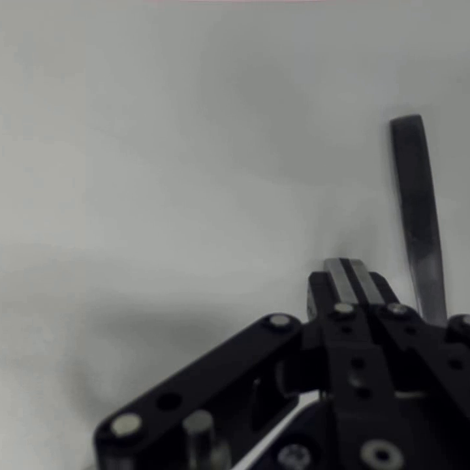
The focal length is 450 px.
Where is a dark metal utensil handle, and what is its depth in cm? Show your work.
Location: (416, 195)
Opposite edges: (402, 223), (437, 218)
Apparent size = sqrt((437 - 402)^2 + (223 - 218)^2) = 35 px
True size: about 1.2 cm
Distance from the camera = focal length * true size / apparent size = 450 * 1.2 / 35 = 15.4 cm
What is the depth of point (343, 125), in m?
0.146
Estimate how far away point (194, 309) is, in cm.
17.9
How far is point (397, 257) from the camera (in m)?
0.163
